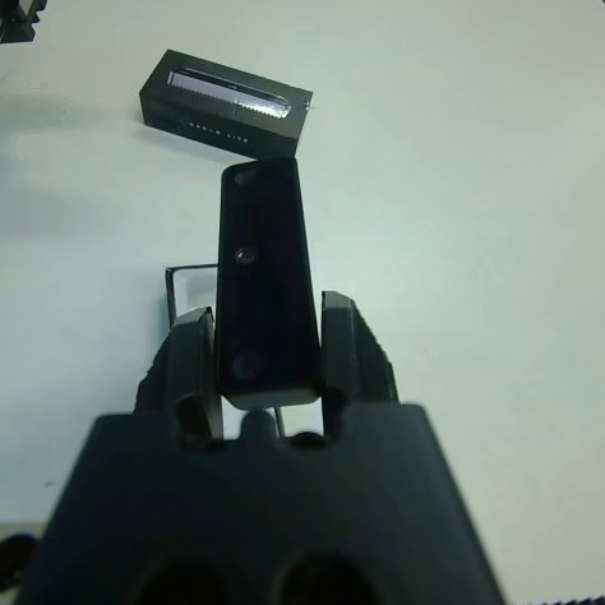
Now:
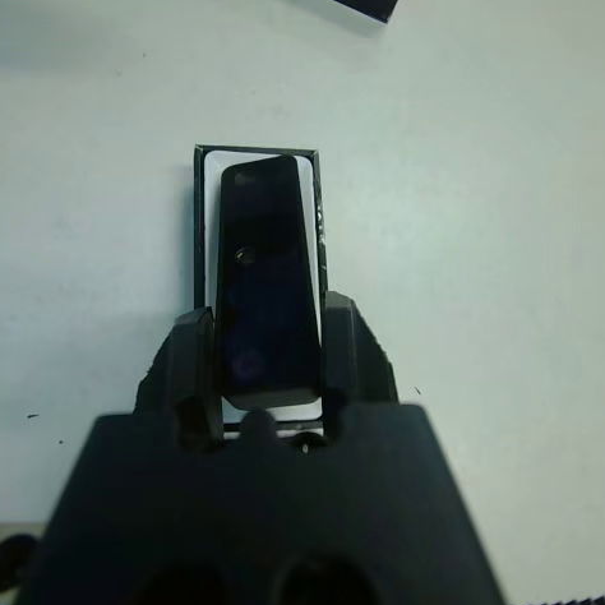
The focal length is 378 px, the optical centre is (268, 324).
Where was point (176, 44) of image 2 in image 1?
[144, 199]
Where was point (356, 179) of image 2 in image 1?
hidden
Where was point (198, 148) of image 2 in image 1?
[167, 269]
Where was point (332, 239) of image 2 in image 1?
hidden
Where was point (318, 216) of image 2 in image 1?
hidden
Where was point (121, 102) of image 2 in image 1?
[108, 242]
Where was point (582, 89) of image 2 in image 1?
[435, 192]
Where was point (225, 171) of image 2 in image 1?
[187, 282]
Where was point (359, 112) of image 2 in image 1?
hidden
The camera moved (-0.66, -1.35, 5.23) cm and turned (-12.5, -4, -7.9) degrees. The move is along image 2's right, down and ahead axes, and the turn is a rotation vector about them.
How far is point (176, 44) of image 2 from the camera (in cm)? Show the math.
In image 1: (144, 199)
Lens distortion: small
With the camera's turn undone = (144, 199) rotated by (12.5, 4, 7.9) degrees = (187, 86)
Shift in y = 86 − 44 = 42 px
Pixels from centre = 86 − 324 = -238 px
Depth = (focal length × move down − pixels from centre × move ahead) / shift = (378 × (-1.35) − (-238) × 5.23) / 42 = (-510.3 − (-1244.74)) / 42 = 734.44 / 42 = 17.5 cm
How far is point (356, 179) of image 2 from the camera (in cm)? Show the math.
In image 1: hidden, so can't triangulate
Estimated depth ≈ 17.1 cm
